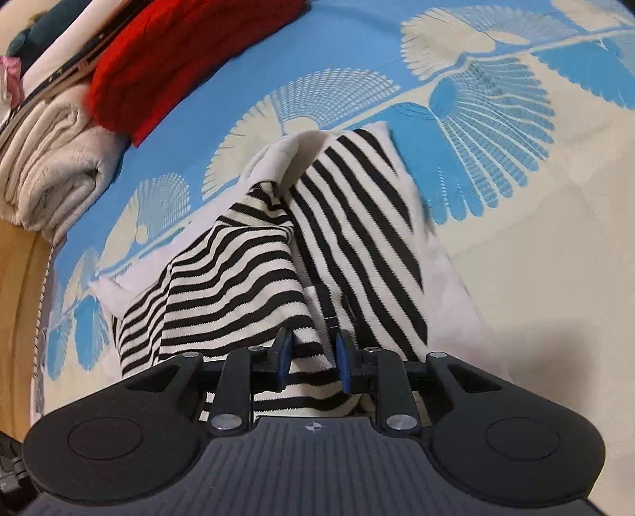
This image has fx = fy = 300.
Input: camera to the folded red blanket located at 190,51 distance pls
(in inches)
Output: 19.1 in
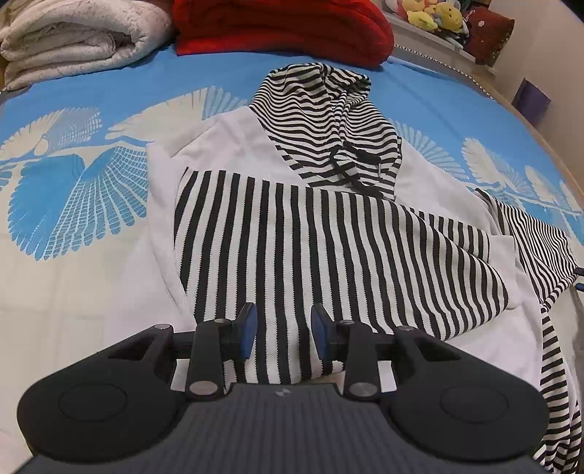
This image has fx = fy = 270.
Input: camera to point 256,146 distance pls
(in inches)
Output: 11.9 in
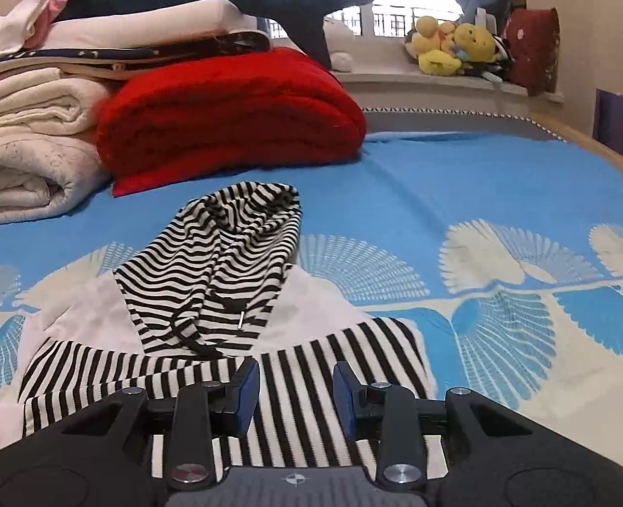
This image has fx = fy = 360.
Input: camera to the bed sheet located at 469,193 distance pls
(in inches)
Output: 24.2 in
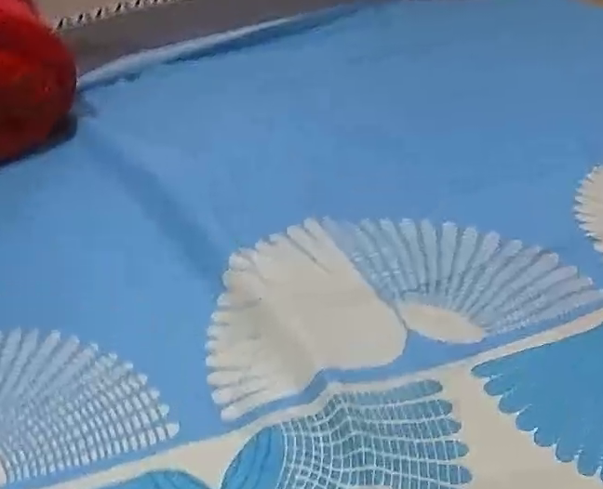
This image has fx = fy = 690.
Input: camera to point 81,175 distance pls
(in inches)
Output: 24.7 in
